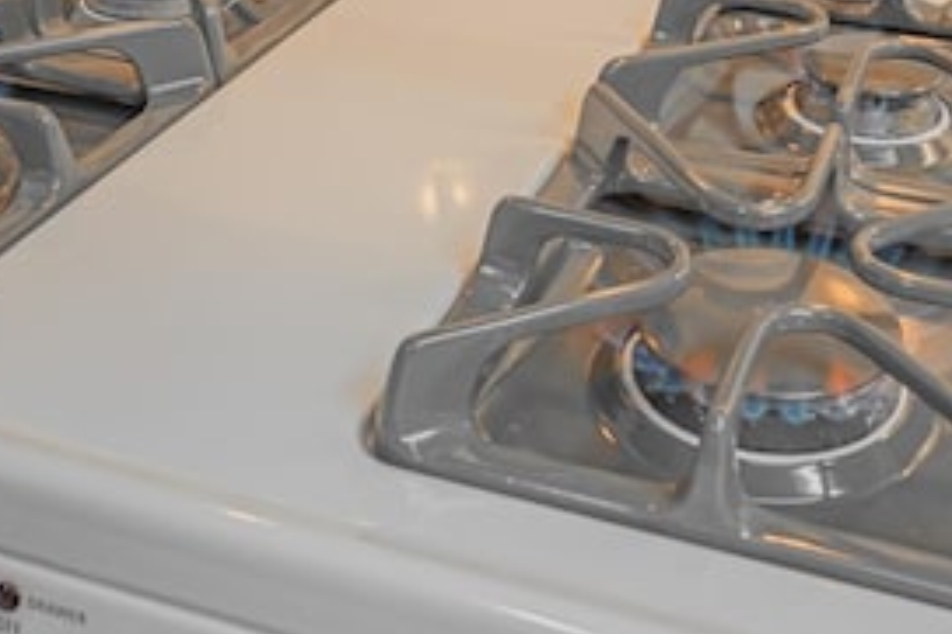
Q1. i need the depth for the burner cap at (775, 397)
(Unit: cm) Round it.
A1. 71 centimetres

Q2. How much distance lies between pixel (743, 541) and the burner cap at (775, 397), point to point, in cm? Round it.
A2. 6 centimetres

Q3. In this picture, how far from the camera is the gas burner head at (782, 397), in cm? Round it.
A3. 71 centimetres

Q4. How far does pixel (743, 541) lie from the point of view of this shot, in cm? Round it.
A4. 66 centimetres

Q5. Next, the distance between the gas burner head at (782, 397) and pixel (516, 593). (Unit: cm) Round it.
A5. 12 centimetres

